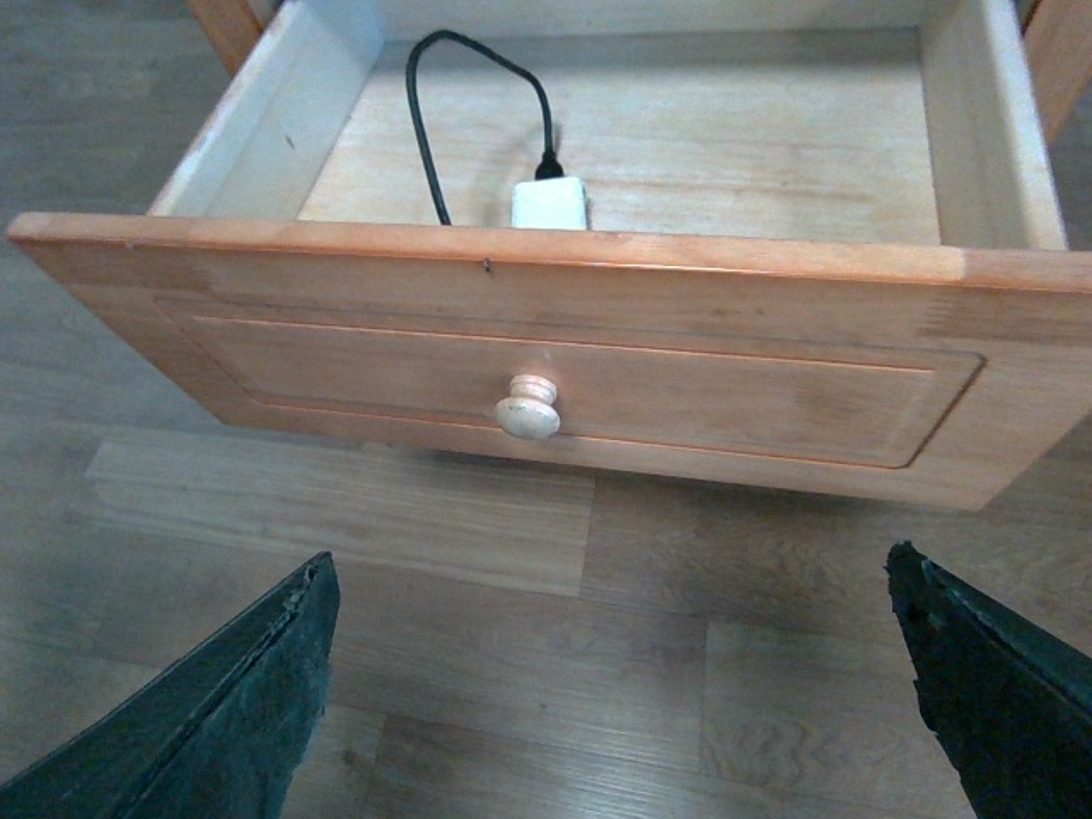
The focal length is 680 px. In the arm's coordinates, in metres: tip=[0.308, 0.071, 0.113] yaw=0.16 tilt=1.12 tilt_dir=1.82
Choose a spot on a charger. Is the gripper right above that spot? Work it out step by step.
Charger: pixel (551, 203)
Where the gripper would land: (661, 803)
Error right in the picture ≈ -0.030 m
Error up in the picture ≈ 0.238 m
Picture right, in the arm's axes = (cos(yaw), sin(yaw)) = (cos(0.16), sin(0.16)) = (0.987, 0.159)
Picture up, in the arm's axes = (-sin(yaw), cos(yaw)) = (-0.159, 0.987)
Move = error right × picture right + error up × picture up = -0.030 × (0.987, 0.159) + 0.238 × (-0.159, 0.987) = (-0.067, 0.230) m
Goal = tip + move = (0.308, 0.071) + (-0.067, 0.230) = (0.241, 0.301) m
Length of the move = √((-0.067)² + 0.230²) = 0.240 m
Lined up (within 0.02 m)? 0.240 ≥ 0.02, so no
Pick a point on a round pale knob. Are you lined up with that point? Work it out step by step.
Round pale knob: pixel (529, 410)
Where the gripper would land: (661, 803)
Error right in the picture ≈ -0.033 m
Error up in the picture ≈ 0.103 m
Picture right, in the arm's axes = (cos(yaw), sin(yaw)) = (cos(0.16), sin(0.16)) = (0.987, 0.159)
Picture up, in the arm's axes = (-sin(yaw), cos(yaw)) = (-0.159, 0.987)
Move = error right × picture right + error up × picture up = -0.033 × (0.987, 0.159) + 0.103 × (-0.159, 0.987) = (-0.049, 0.096) m
Goal = tip + move = (0.308, 0.071) + (-0.049, 0.096) = (0.259, 0.167) m
Length of the move = √((-0.049)² + 0.096²) = 0.108 m
Lined up (within 0.02 m)? 0.108 ≥ 0.02, so no
